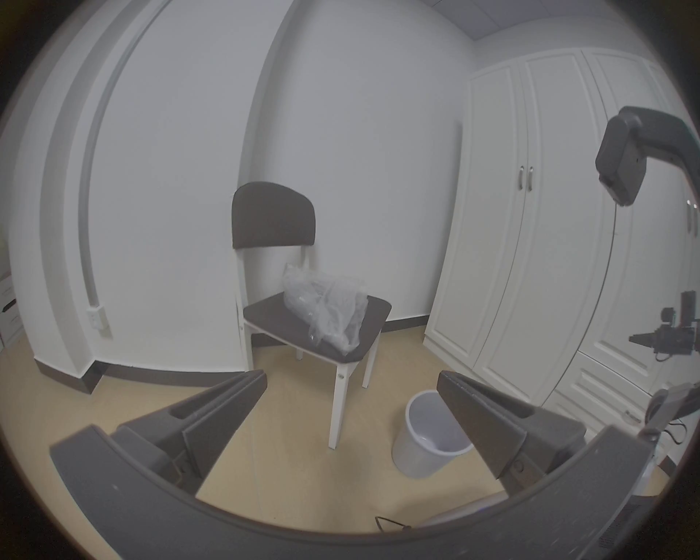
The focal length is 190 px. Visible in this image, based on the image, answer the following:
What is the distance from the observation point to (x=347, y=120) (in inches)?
30.37

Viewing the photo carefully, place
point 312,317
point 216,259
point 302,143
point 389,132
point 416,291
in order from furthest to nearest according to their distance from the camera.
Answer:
point 416,291, point 389,132, point 302,143, point 216,259, point 312,317

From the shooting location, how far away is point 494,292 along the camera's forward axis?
0.753 meters

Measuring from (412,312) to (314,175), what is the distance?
1120mm

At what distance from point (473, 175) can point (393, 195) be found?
460 millimetres

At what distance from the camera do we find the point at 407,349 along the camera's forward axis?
114.2 centimetres

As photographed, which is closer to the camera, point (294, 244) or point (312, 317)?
point (312, 317)

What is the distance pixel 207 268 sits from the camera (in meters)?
0.530

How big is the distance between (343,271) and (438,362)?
0.794 meters

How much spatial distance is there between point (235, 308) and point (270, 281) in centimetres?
30.3

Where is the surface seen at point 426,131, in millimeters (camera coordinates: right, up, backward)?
(477, 933, -936)

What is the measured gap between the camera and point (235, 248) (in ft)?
1.519

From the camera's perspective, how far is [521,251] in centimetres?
62.9

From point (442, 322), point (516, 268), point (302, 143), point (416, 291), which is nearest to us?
point (516, 268)

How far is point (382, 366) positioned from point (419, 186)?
1077 mm

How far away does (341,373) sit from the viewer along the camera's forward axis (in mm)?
408

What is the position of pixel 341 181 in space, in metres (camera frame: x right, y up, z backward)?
(-0.042, 0.495, -0.873)

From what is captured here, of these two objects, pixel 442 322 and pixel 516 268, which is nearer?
pixel 516 268

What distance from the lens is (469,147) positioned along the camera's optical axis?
79.1 cm

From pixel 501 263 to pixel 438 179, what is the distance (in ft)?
2.293

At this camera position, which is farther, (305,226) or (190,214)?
(305,226)

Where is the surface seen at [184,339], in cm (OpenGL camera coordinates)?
(-62.5, -22.4, -54.9)

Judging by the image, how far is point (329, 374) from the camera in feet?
2.831
